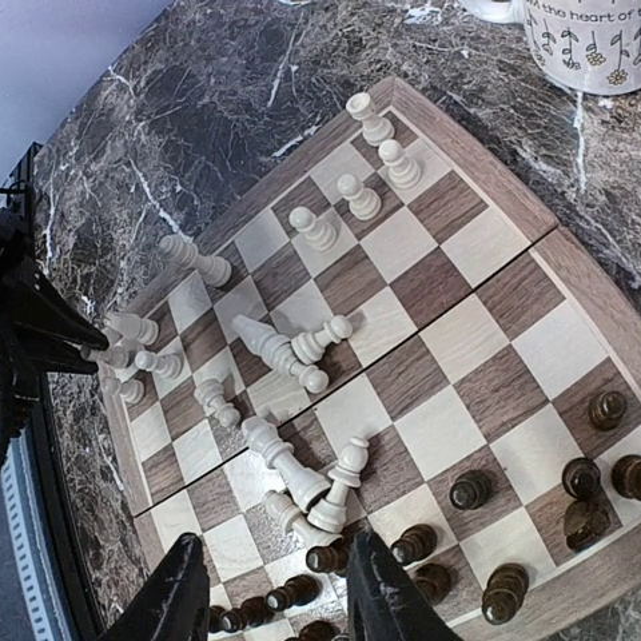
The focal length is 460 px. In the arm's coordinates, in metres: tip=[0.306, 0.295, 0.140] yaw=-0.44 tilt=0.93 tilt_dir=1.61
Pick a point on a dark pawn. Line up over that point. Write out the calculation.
Dark pawn: pixel (506, 590)
Going straight down, the gripper lands at: (409, 515)
Gap right in the picture ≈ 0.044 m
Gap up in the picture ≈ -0.026 m
Picture right, in the arm's axes = (cos(yaw), sin(yaw)) = (cos(-0.44), sin(-0.44)) = (0.905, -0.426)
Picture up, in the arm's axes = (-sin(yaw), cos(yaw)) = (0.426, 0.905)
Move = gap right · picture right + gap up · picture up = 0.044 · (0.905, -0.426) + (-0.026) · (0.426, 0.905) = (0.029, -0.042) m
Goal = tip + move = (0.306, 0.295) + (0.029, -0.042) = (0.335, 0.253) m
Distance to move = √(0.029² + (-0.042)²) = 0.051 m
Lined up to begin with (within 0.02 m)? 0.051 ≥ 0.02, so no
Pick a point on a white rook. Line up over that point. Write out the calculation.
White rook: pixel (215, 270)
Going straight down, the gripper lands at: (409, 515)
Gap right in the picture ≈ -0.100 m
Gap up in the picture ≈ 0.135 m
Picture right, in the arm's axes = (cos(yaw), sin(yaw)) = (cos(-0.44), sin(-0.44)) = (0.905, -0.426)
Picture up, in the arm's axes = (-sin(yaw), cos(yaw)) = (0.426, 0.905)
Move = gap right · picture right + gap up · picture up = -0.100 · (0.905, -0.426) + 0.135 · (0.426, 0.905) = (-0.033, 0.165) m
Goal = tip + move = (0.306, 0.295) + (-0.033, 0.165) = (0.273, 0.460) m
Distance to move = √((-0.033)² + 0.165²) = 0.168 m
Lined up to begin with (within 0.02 m)? 0.168 ≥ 0.02, so no
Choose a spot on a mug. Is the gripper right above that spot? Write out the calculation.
Mug: pixel (601, 47)
Going straight down, the gripper lands at: (409, 515)
Gap right in the picture ≈ 0.137 m
Gap up in the picture ≈ 0.194 m
Picture right, in the arm's axes = (cos(yaw), sin(yaw)) = (cos(-0.44), sin(-0.44)) = (0.905, -0.426)
Picture up, in the arm's axes = (-sin(yaw), cos(yaw)) = (0.426, 0.905)
Move = gap right · picture right + gap up · picture up = 0.137 · (0.905, -0.426) + 0.194 · (0.426, 0.905) = (0.207, 0.117) m
Goal = tip + move = (0.306, 0.295) + (0.207, 0.117) = (0.513, 0.412) m
Distance to move = √(0.207² + 0.117²) = 0.238 m
Lined up (within 0.02 m)? 0.238 ≥ 0.02, so no
